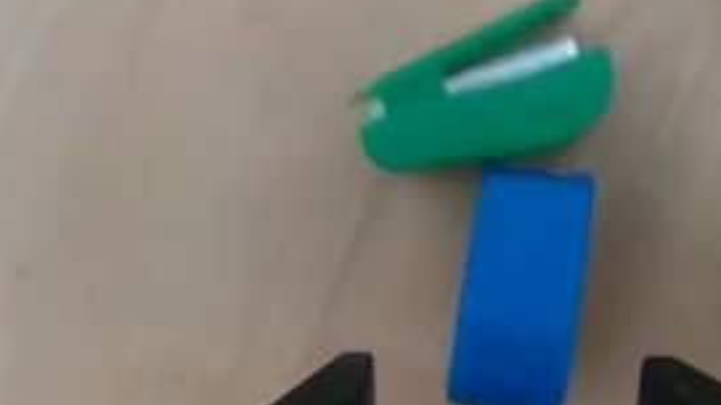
[INFO] distance camera to the point at 711,398: 3.4 inches
[INFO] the small blue plastic stapler at 523,292 observed depth: 4.9 inches
[INFO] point-to-point distance the point at 438,300–the small blue plastic stapler at 523,292: 1.0 inches
[INFO] the point at 711,398 to the point at 345,281 dist: 2.9 inches
[INFO] the point at 438,300 camera depth: 5.8 inches
[INFO] viewer distance to the point at 345,281: 5.9 inches
[INFO] depth separation the point at 531,348 to the point at 303,75: 1.1 inches
[INFO] the point at 17,231 camera distance: 6.3 inches
